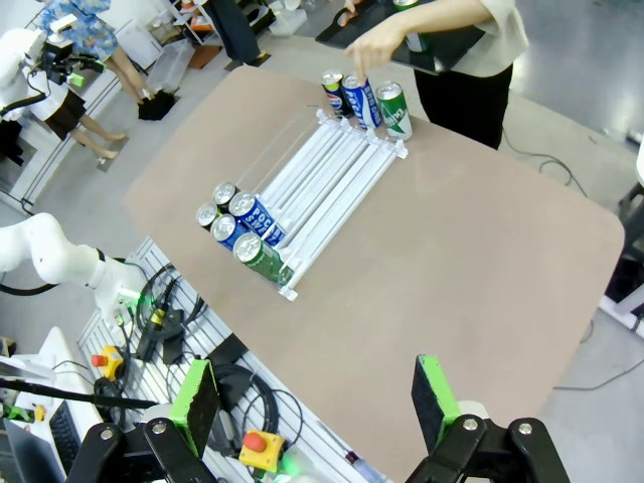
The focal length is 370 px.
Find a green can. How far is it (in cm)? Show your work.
Pixel: (254, 252)
Opposite edges: (255, 270), (273, 248)
Span in pixels = √((273 - 255)² + (270 - 248)²) = 28 px
Real span ≈ 4.7 cm
Depth = focal length × real span / span in pixels = 370 × 4.7 / 28 = 62.1 cm
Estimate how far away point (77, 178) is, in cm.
309.6
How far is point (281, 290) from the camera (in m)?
0.680
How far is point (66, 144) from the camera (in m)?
3.482
